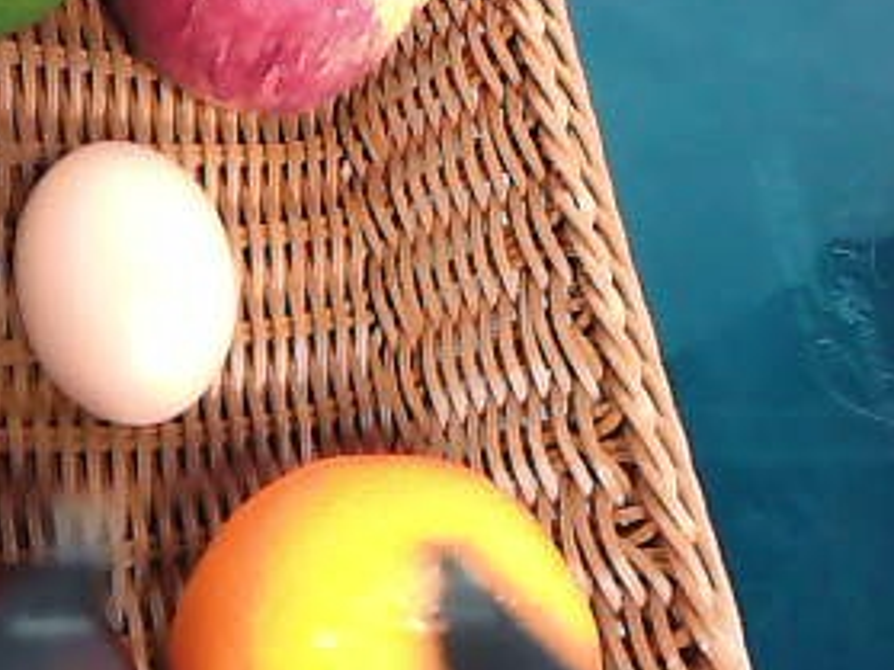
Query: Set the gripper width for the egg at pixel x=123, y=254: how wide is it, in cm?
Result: around 4.3 cm
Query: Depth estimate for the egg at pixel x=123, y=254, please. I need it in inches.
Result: around 11.0 in
